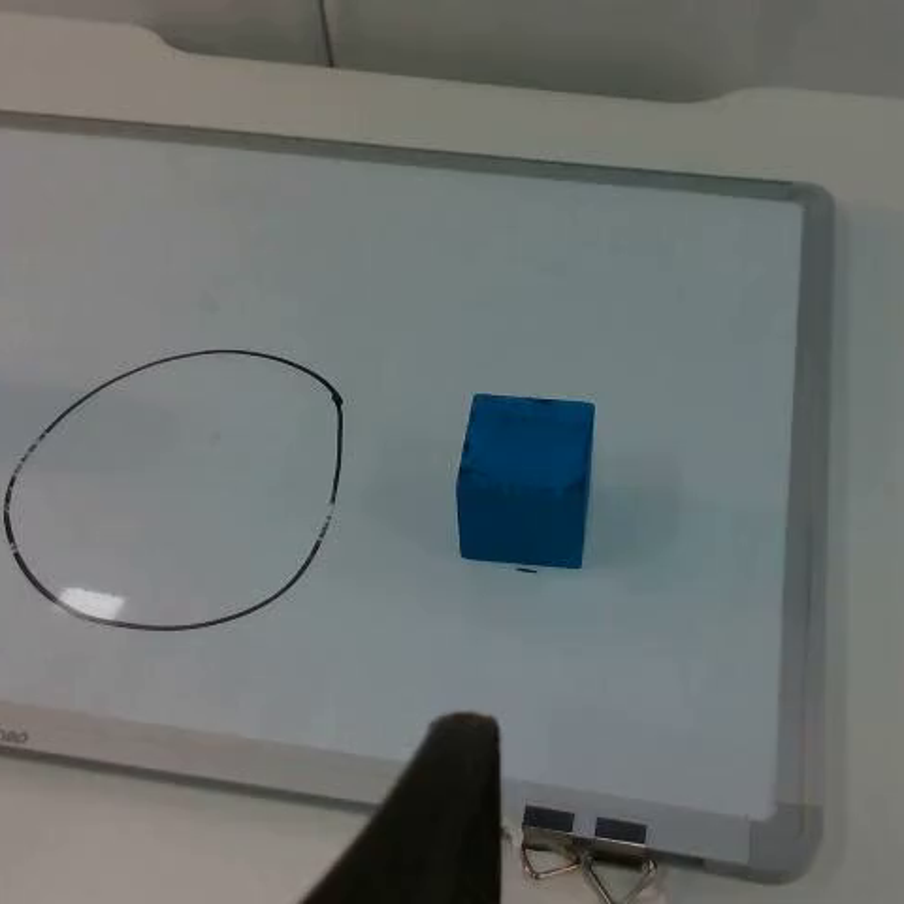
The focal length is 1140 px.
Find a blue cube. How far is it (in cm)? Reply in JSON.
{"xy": [528, 481], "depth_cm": 43.1}
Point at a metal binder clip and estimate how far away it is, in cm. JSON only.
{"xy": [588, 863], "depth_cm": 38.9}
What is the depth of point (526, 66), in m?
0.75
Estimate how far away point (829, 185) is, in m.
0.65
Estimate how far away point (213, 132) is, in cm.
67.9
